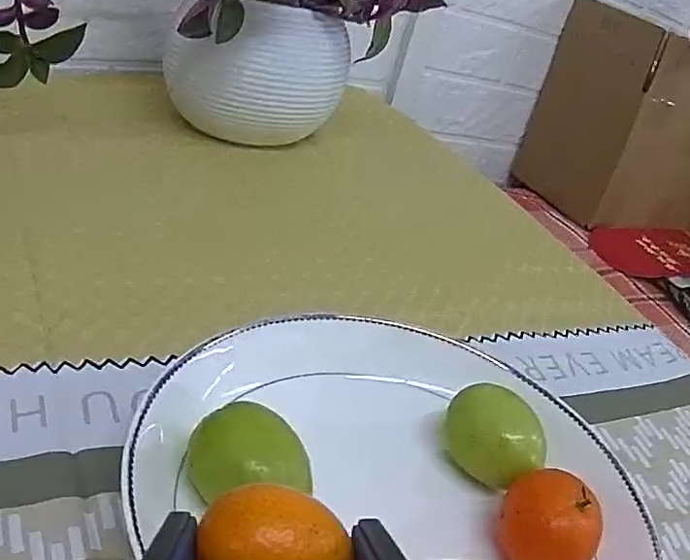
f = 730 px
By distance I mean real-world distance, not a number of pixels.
how far between pixel (683, 301) and pixel (559, 79)
11.8 inches.

What's farther from the viewpoint: pixel (13, 497) or pixel (315, 546)?
Pixel (13, 497).

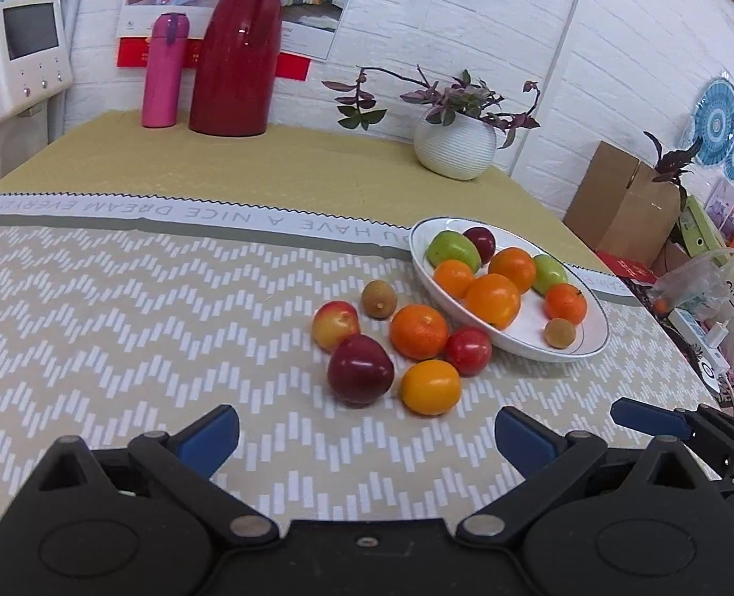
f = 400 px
how far between pixel (694, 379) and pixel (528, 2)
28.9 inches.

What's farther from the viewpoint: pixel (377, 486) or pixel (274, 175)?
Pixel (274, 175).

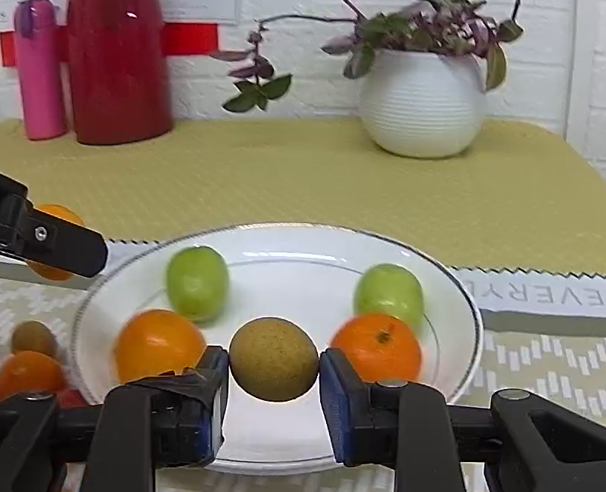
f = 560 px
how far between pixel (232, 30) and pixel (470, 359)
23.7 inches.

What's farther from the viewpoint: pixel (308, 268) or pixel (152, 166)?
Pixel (152, 166).

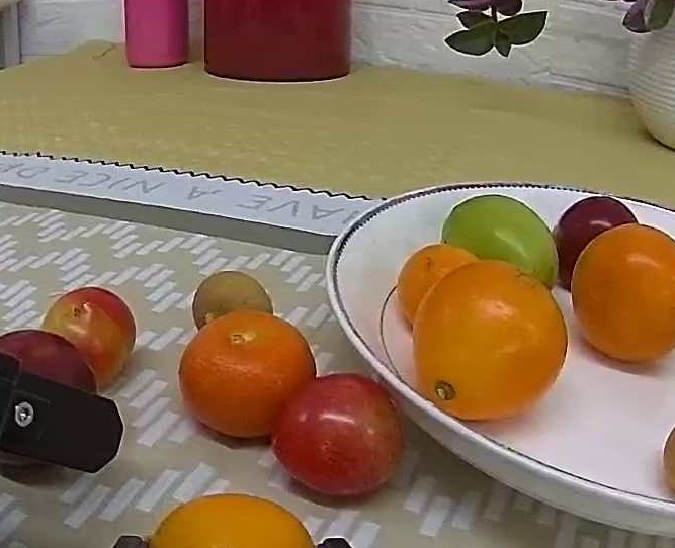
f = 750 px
how far between pixel (470, 404) and pixel (603, 256)
3.0 inches.

What's farther from the viewpoint: pixel (290, 26) or pixel (232, 337)?
Pixel (290, 26).

